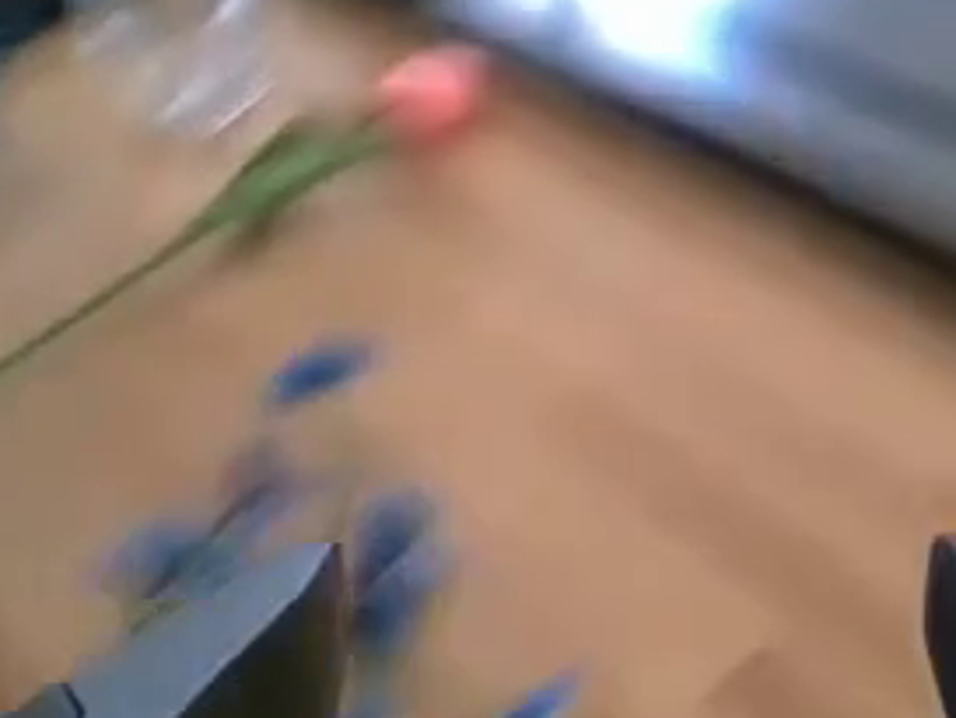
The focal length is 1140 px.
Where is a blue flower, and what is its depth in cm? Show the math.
Location: (330, 366)
Endpoints: (267, 395), (370, 344)
Apparent size = √((370 − 267)² + (395 − 344)²) = 115 px
True size ≈ 4.3 cm
Depth = focal length × true size ÷ apparent size = 1140 × 4.3 ÷ 115 = 42.6 cm
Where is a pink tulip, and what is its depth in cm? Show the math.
Location: (432, 85)
Endpoints: (376, 96), (481, 96)
Apparent size = 481 − 376 = 105 px
True size ≈ 4.7 cm
Depth = focal length × true size ÷ apparent size = 1140 × 4.7 ÷ 105 = 51.0 cm
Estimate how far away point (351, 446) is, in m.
0.392
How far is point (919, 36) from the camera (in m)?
2.321
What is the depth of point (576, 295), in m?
0.441
